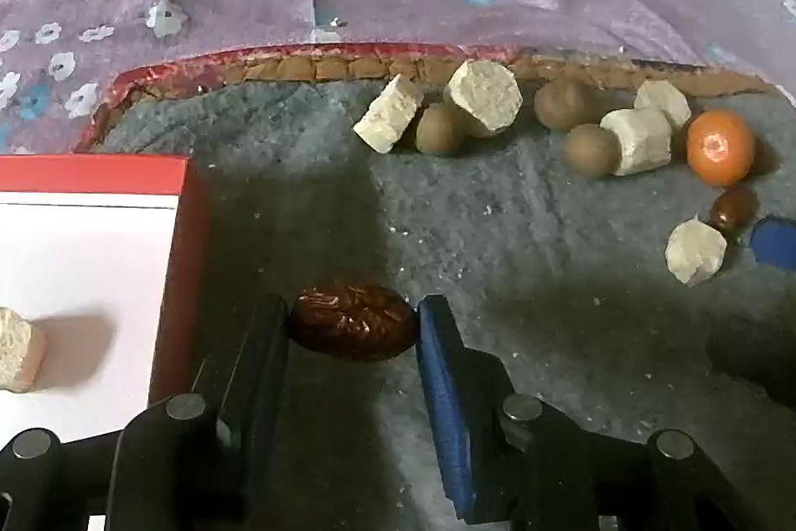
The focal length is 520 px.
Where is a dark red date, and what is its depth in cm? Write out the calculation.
Position in the image: (354, 330)
Edges: (352, 360), (355, 285)
Size in the image = √((355 - 352)² + (360 - 285)²) = 75 px
True size ≈ 1.8 cm
Depth = focal length · true size / size in the image = 520 · 1.8 / 75 = 12.5 cm
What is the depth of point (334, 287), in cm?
12.1
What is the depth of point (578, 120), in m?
0.194
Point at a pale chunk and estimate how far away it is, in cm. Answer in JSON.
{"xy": [9, 361], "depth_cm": 13.1}
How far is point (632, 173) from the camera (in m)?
0.192
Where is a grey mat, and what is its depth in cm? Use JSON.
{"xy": [566, 355], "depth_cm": 16.0}
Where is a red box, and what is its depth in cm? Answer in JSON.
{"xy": [181, 246], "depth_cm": 14.6}
